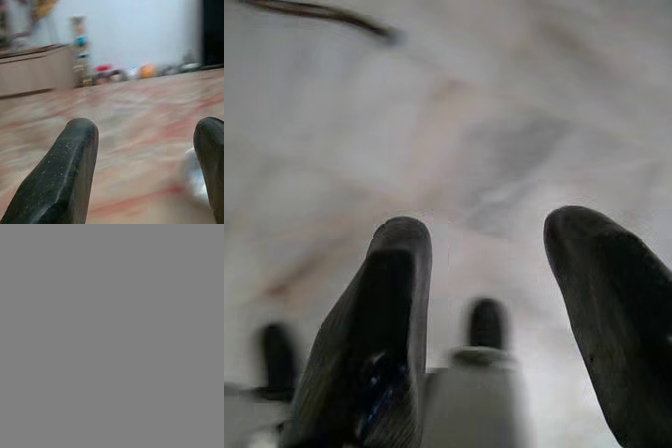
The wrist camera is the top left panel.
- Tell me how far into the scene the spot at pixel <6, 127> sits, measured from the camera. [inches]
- Around 29.9 inches.
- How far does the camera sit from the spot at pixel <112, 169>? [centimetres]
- Around 39.9 centimetres.
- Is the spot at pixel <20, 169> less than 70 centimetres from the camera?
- Yes.
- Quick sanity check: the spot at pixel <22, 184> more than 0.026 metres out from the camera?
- Yes.
